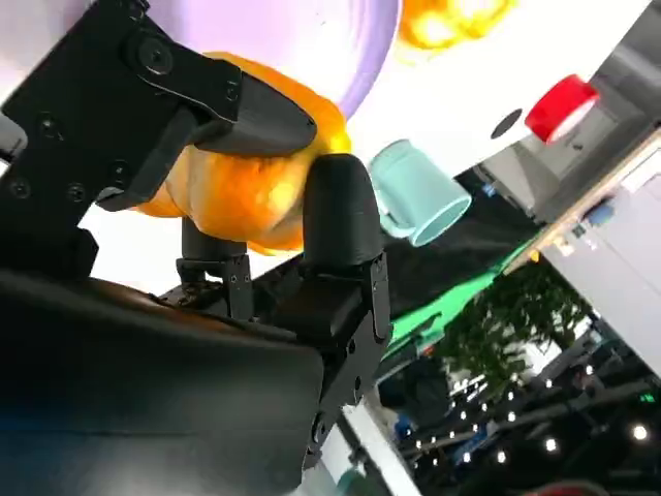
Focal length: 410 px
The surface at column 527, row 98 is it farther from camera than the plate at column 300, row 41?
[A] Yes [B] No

[A] Yes

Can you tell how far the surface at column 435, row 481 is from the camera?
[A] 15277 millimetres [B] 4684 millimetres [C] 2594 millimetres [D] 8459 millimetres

[B] 4684 millimetres

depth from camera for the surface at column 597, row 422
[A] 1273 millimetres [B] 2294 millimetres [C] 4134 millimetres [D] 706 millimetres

[C] 4134 millimetres

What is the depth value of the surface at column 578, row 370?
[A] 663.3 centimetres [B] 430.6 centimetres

[B] 430.6 centimetres

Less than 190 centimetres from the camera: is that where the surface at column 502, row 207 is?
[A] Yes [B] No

[A] Yes

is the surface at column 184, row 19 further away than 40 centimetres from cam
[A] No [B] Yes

[A] No

